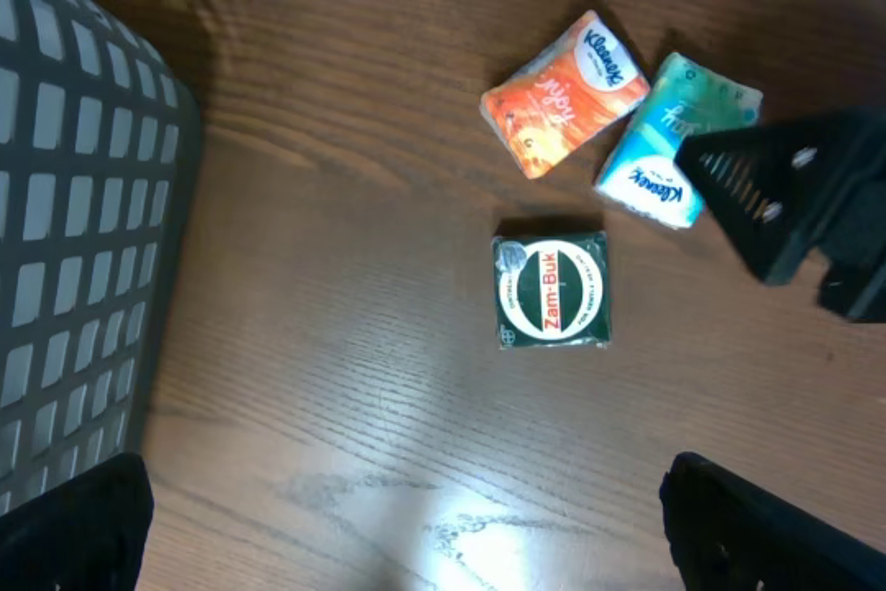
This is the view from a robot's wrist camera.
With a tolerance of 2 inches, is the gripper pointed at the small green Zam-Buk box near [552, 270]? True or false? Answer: False.
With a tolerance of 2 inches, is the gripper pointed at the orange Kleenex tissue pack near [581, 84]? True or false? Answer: False.
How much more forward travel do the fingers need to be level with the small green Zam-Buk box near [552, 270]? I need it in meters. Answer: The axial distance from the jaws to the small green Zam-Buk box near [552, 270] is 0.198 meters.
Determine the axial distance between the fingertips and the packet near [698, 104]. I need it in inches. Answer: Moving straight along its axis, the tool tip reaches the level of the packet near [698, 104] after 8.1 inches.
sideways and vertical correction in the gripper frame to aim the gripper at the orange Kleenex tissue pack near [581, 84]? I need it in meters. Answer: Aligning the claw with the orange Kleenex tissue pack near [581, 84] in the gripper's own frame takes 0.092 meters right and 0.050 meters up.
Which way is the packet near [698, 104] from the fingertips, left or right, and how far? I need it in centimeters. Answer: In the left-right direction, the packet near [698, 104] is displaced from the claw by 14.7 centimeters right.
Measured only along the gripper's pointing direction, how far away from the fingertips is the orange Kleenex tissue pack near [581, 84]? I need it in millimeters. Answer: In the pointing direction, the distance still to close between the jaws and the orange Kleenex tissue pack near [581, 84] is 220 millimeters.
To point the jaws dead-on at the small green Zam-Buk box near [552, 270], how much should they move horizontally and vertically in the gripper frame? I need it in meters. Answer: In the end effector's frame, pointing the fingers straight at the small green Zam-Buk box near [552, 270] calls for a shift of 0.083 meters right and 0.044 meters down.
